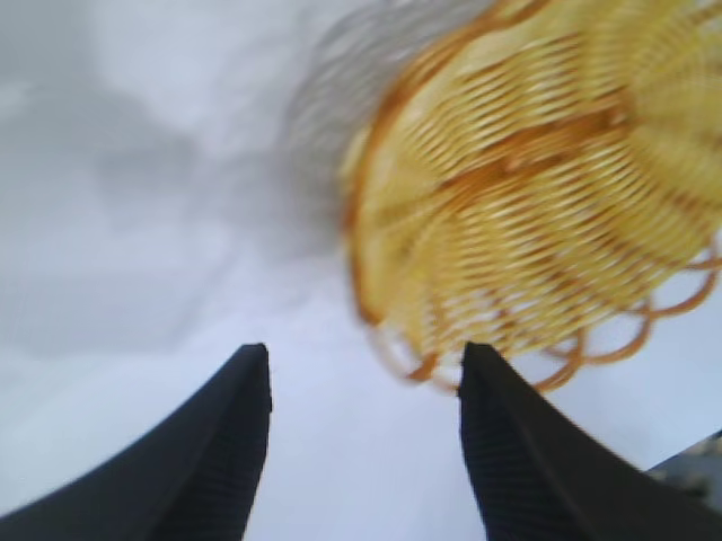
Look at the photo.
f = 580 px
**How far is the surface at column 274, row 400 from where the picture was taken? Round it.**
That's 23 centimeters.

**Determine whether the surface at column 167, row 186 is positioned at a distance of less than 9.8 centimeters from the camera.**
No.

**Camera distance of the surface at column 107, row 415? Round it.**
I'd estimate 21 centimeters.

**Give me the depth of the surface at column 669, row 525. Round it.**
6 centimeters.

